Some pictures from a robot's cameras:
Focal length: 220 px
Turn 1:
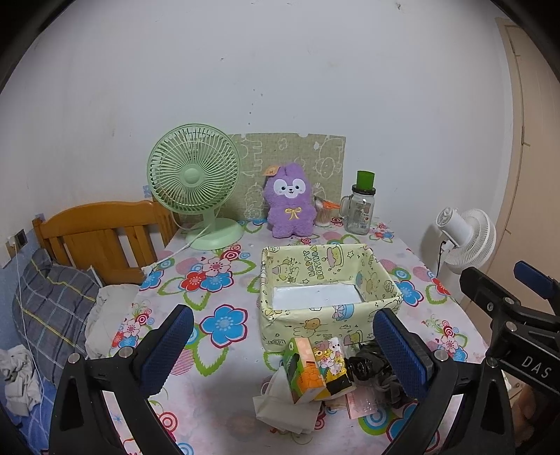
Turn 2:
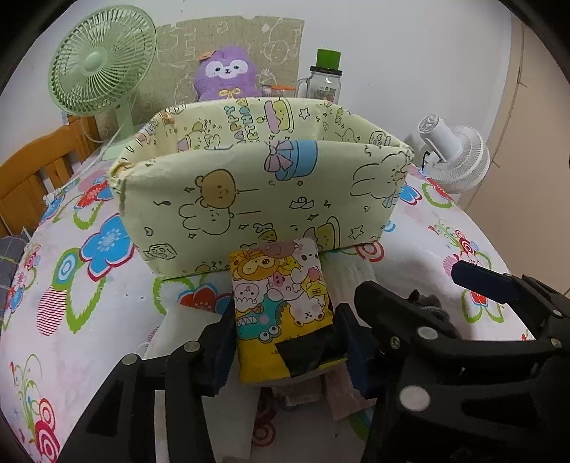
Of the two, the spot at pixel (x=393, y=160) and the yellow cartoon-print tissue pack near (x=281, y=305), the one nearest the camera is the yellow cartoon-print tissue pack near (x=281, y=305).
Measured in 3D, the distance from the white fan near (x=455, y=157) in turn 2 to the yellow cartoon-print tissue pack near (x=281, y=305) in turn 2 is 76.6 cm.
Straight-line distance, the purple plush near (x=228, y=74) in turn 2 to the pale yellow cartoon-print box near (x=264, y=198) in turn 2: 40.4 cm.
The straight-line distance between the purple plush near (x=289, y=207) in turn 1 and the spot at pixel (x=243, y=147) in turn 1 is 23.8 cm.
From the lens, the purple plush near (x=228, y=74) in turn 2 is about 32.8 cm away.
